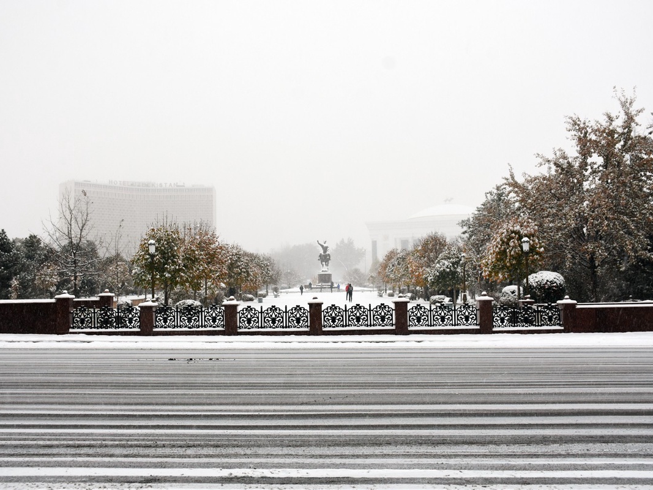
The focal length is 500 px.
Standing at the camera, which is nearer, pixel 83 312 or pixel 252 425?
pixel 252 425

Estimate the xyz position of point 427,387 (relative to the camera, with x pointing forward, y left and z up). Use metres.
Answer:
(8.85, -1.78, -2.50)

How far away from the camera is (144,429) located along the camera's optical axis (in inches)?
251

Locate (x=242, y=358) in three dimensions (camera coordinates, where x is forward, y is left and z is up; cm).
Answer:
(1288, 215, -290)

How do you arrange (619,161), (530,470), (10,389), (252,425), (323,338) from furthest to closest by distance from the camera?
(619,161) → (323,338) → (10,389) → (252,425) → (530,470)

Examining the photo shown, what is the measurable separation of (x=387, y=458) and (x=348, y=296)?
38038mm

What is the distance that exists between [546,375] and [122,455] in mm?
7941

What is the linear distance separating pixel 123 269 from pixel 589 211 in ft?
126

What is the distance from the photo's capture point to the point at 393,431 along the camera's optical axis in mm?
6223

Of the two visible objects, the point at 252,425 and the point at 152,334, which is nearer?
the point at 252,425

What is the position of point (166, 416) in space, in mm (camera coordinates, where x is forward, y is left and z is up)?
(7007, 2241, -2391)

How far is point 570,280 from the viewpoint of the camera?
30.7 metres

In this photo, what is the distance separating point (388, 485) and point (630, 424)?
377 centimetres

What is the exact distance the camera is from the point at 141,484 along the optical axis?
15.6 feet

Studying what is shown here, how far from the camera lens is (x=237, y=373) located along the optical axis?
10380mm

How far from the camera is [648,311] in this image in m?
17.6

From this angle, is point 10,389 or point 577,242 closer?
point 10,389

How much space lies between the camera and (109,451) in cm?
561

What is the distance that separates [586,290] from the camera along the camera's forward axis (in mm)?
30745

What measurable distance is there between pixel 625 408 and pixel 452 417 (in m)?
2.58

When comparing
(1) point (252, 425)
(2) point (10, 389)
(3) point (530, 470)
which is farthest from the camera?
(2) point (10, 389)

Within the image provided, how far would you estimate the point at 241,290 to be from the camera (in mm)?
43303

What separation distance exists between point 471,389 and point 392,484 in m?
4.44
